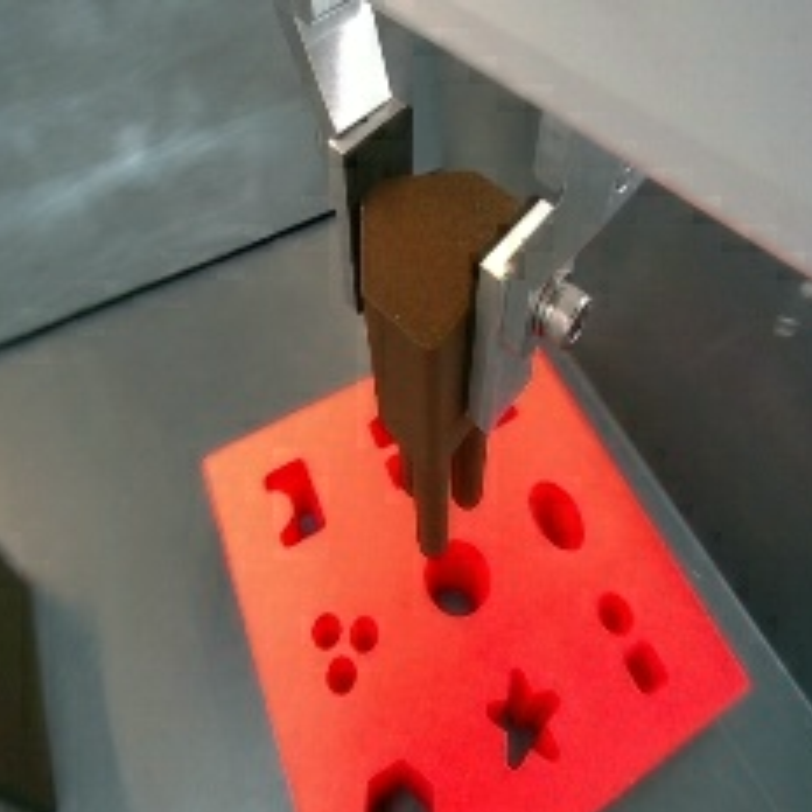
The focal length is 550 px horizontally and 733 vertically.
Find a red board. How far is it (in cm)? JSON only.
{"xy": [572, 638], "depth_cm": 28.9}
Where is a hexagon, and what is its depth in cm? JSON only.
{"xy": [400, 799], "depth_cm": 29.5}
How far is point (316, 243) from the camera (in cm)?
49.9
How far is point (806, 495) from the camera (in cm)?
29.6
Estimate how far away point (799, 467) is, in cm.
29.5
